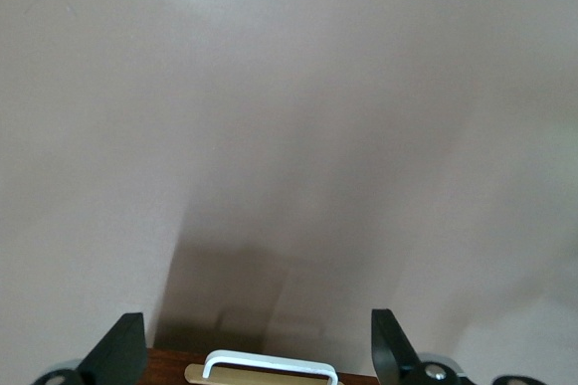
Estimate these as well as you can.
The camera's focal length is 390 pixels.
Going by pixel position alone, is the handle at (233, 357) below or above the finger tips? below
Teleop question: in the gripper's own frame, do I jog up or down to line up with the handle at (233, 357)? down
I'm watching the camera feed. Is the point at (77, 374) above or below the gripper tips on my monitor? below
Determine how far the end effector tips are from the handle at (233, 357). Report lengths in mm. 328 millimeters
